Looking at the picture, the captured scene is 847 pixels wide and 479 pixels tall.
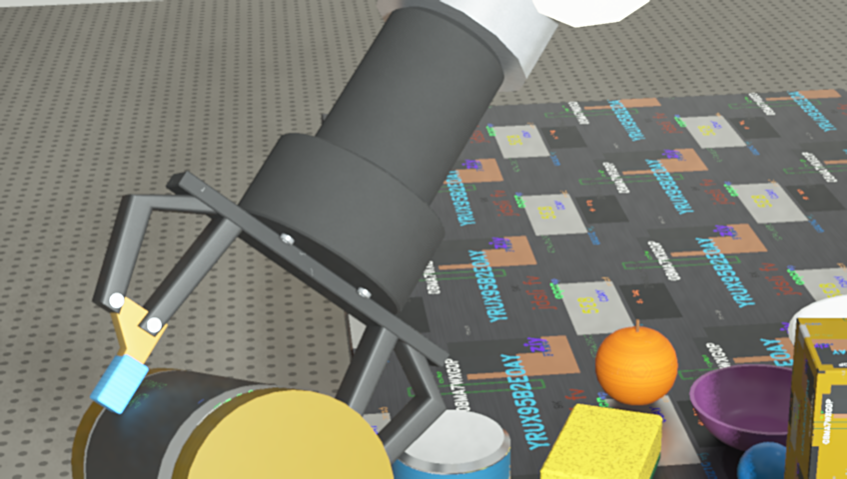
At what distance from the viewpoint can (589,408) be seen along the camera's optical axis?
1202 millimetres

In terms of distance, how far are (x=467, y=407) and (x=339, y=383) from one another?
5.227 ft

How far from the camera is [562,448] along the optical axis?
1150 millimetres

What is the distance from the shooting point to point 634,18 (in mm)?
4978

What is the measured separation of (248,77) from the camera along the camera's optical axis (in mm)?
4502

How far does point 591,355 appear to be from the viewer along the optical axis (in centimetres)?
135.6

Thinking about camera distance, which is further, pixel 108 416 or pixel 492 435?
pixel 492 435

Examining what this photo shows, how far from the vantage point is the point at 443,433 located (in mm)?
1022

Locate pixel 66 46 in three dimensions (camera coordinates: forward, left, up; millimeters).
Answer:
(4812, 1036, 561)

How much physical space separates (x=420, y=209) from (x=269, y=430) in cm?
12.1

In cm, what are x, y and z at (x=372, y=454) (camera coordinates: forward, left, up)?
(48.5, 1.5, -6.3)

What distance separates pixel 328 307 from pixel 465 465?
2.162 meters

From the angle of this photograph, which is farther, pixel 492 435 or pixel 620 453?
pixel 620 453

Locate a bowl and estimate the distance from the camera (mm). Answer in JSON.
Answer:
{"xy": [744, 403], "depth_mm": 1258}

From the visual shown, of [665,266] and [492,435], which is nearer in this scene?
[492,435]

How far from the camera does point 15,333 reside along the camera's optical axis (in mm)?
3062

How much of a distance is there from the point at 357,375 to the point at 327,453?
10.5cm

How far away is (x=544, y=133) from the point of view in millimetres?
1863
